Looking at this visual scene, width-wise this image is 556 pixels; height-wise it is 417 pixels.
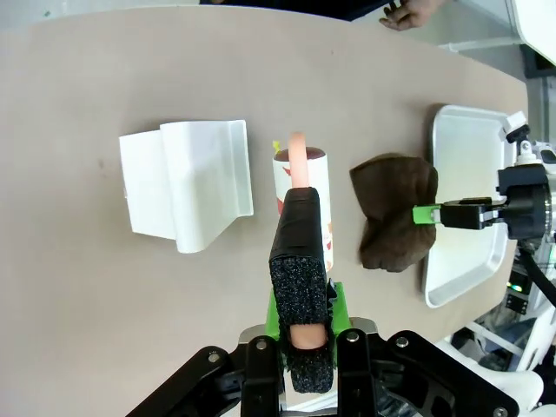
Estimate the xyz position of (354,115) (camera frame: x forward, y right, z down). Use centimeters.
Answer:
(39.9, 9.5, -14.7)

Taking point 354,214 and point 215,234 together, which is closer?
point 215,234

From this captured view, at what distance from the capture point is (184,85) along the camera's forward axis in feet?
0.99

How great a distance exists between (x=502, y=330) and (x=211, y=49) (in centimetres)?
253.3

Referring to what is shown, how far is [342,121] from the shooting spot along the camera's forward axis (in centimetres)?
39.2

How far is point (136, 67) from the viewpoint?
27.6cm

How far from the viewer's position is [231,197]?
32.9cm

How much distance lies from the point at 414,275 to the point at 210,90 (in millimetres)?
453

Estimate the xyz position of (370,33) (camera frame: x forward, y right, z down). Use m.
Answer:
(0.377, 0.122, -0.271)

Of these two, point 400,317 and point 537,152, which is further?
point 400,317

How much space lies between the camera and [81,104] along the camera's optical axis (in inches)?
10.26

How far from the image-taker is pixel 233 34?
0.31 meters

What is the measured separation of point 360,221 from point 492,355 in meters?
2.81

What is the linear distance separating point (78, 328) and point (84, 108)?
0.26 m

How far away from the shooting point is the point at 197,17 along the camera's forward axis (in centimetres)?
28.5

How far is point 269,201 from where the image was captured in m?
0.38

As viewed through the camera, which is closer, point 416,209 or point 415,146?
point 416,209

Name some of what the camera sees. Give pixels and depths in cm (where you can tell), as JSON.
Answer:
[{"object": "white folded stand", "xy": [187, 182], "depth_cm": 24.2}, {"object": "lint roller", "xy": [304, 186]}, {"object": "shiny metal tray", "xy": [460, 140], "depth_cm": 50.4}, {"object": "brownish table", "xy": [88, 87], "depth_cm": 25.9}, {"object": "dark brown cloth", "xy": [395, 209], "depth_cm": 41.4}]
